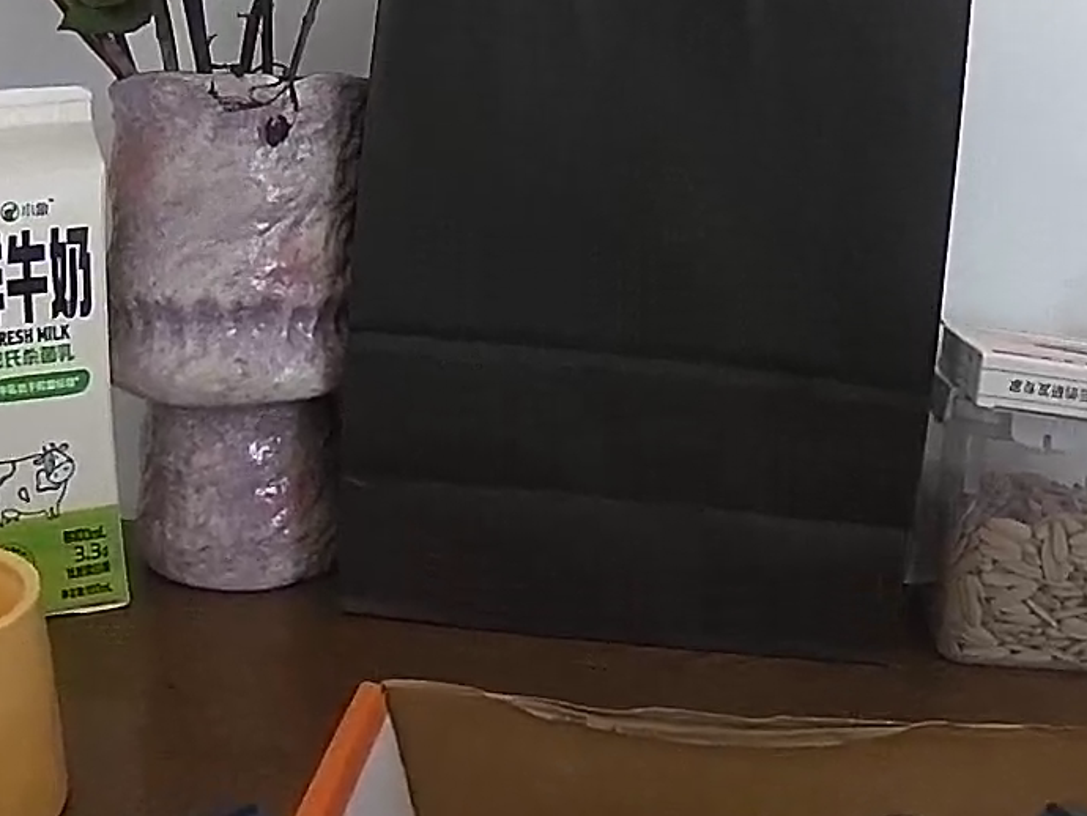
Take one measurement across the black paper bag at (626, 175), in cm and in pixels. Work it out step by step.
Real span ~ 24.8 cm
Opposite edges: (364, 149), (949, 208)
Span in pixels = sqrt((949 - 364)**2 + (208 - 149)**2) = 588 px
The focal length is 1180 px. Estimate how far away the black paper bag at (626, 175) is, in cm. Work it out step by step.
Distance from the camera = focal length * real span / span in pixels = 1180 * 24.8 / 588 = 49.8 cm
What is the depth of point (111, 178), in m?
0.475
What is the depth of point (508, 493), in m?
0.515
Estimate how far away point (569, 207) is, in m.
0.483
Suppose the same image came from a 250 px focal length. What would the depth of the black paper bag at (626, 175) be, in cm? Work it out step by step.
Distance from the camera = focal length * real span / span in pixels = 250 * 24.8 / 588 = 10.5 cm
